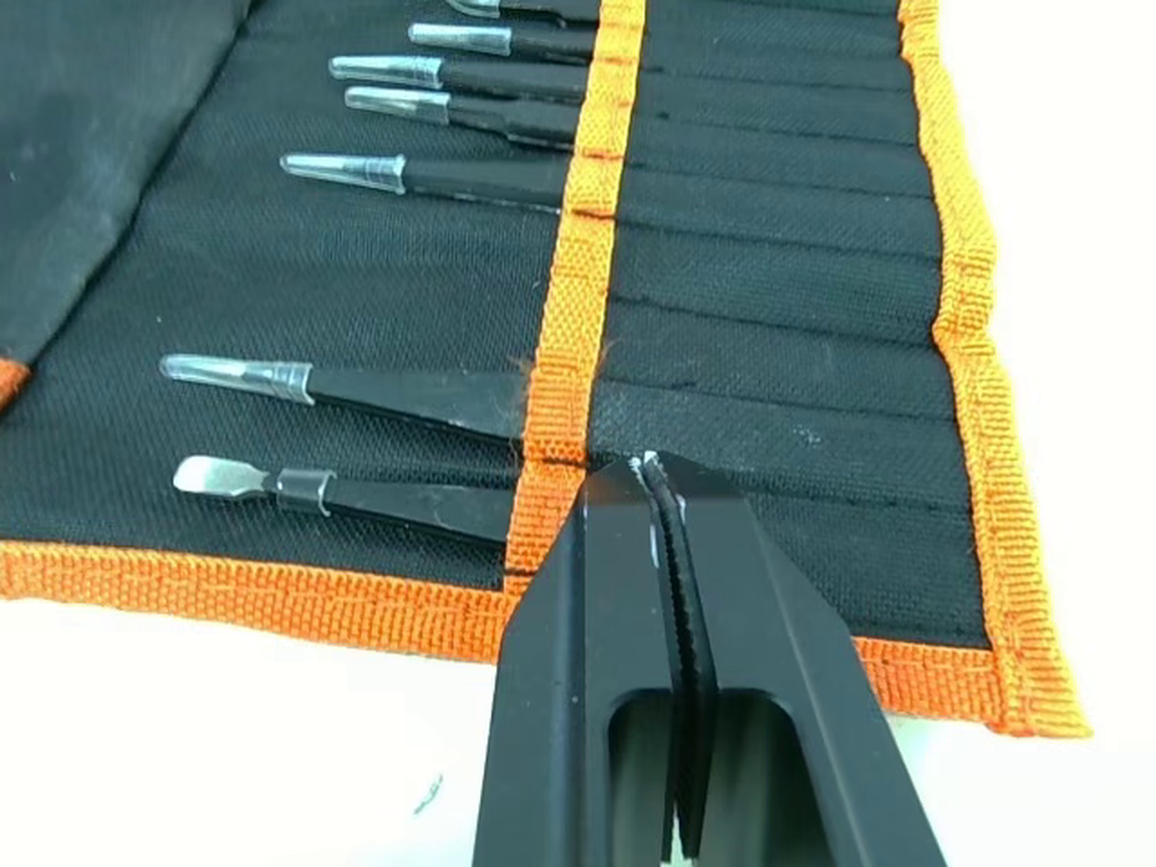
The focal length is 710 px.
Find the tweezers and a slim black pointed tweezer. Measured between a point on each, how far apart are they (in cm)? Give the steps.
Tweezers: pixel (560, 82), depth ≈ 15.0 cm
Slim black pointed tweezer: pixel (548, 44), depth ≈ 15.5 cm
Difference across the image ≈ 1.1 cm
Depth difference = 15.5 - 15.0 = 0.5 cm
Distance = √(difference across the image² + depth difference²) = √(1.1² + 0.5²) = 1.2 cm
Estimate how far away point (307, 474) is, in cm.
10.6
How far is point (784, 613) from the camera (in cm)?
6.4
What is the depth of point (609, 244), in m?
0.128
